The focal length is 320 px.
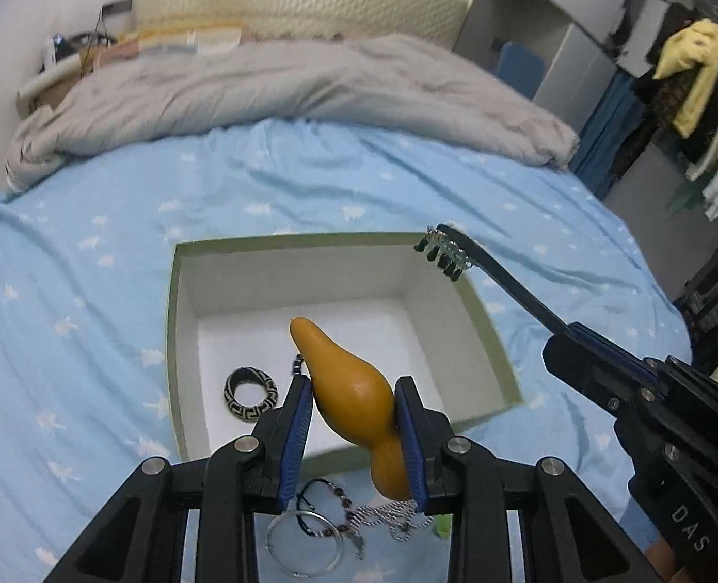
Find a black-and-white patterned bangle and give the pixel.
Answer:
[251, 394]

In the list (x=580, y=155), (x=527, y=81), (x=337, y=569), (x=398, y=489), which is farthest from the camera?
(x=580, y=155)

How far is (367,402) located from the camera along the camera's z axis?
0.107 metres

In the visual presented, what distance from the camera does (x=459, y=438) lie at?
0.261ft

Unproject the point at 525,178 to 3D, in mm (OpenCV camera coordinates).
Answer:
(445, -305, 733)

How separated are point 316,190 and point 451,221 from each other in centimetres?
21.9

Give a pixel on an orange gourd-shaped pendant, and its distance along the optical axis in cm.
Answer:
(349, 389), 10.9 cm

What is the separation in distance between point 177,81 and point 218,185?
0.440 meters

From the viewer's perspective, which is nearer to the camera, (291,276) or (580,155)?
(291,276)

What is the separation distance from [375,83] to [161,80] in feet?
1.804

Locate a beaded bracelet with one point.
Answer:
[323, 502]

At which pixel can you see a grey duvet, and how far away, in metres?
[282, 90], 0.536 metres

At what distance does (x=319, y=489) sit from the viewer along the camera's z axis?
0.768 feet

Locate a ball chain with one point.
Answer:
(385, 518)

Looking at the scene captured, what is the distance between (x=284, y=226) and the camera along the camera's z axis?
1.332 feet

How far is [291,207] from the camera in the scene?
0.431 metres

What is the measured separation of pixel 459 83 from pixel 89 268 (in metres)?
1.126

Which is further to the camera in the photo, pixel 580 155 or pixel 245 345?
pixel 580 155

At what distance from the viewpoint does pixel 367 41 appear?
100.7cm

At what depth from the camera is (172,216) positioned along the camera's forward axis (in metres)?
0.369

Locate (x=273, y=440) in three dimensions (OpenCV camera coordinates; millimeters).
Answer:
(-24, 42, 81)

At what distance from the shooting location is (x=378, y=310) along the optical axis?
1.196 feet

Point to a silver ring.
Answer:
[305, 544]
